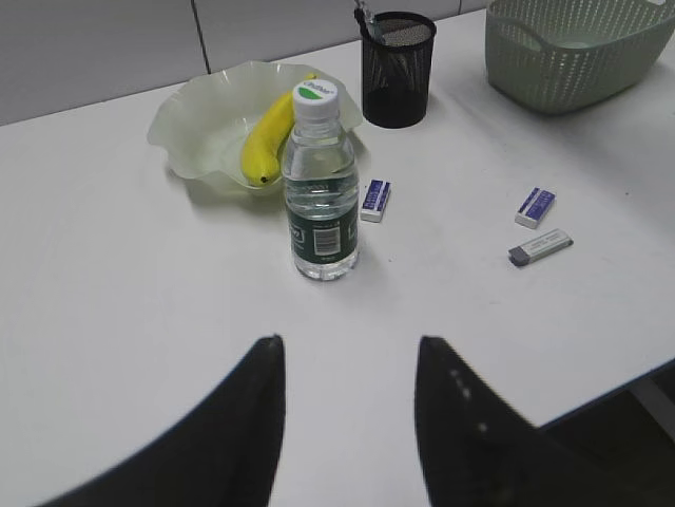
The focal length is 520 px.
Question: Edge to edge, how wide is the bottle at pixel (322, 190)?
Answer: 2.1 in

